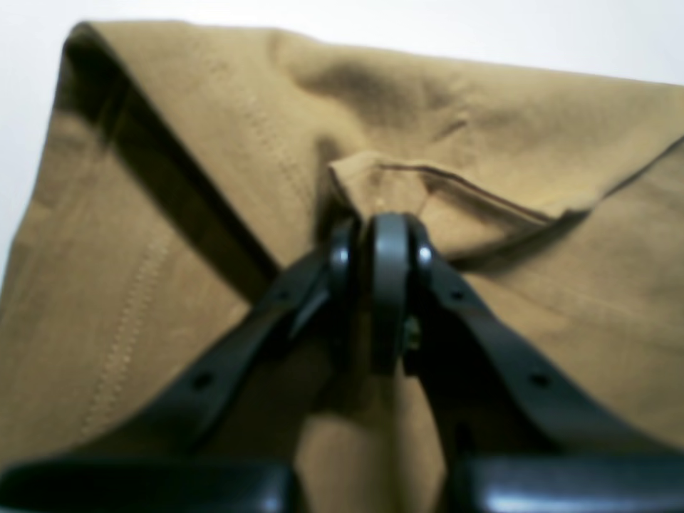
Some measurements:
Q1. Next: the spot at pixel (164,177) or the spot at pixel (675,277), which is closer to the camera?
a. the spot at pixel (164,177)
b. the spot at pixel (675,277)
A1. a

Q2. hey which is further back, the spot at pixel (269,165) or the spot at pixel (677,362)
a. the spot at pixel (269,165)
b. the spot at pixel (677,362)
A2. b

Q3. What's the length of the vector from the spot at pixel (269,165) to the spot at pixel (164,177)?
A3. 3.3 cm.

Q4. How far does the spot at pixel (337,85) lie from the point of view of this shot?
a. 4.1 cm
b. 26.0 cm
c. 7.5 cm
d. 14.0 cm
A4. d

Q5. I'd like the distance from the camera to the spot at pixel (254,53).
a. 8.0 cm
b. 12.9 cm
A5. b

Q6. Find the distance between the spot at pixel (255,251) and the camera.
a. 12.7 cm
b. 7.8 cm
A6. a

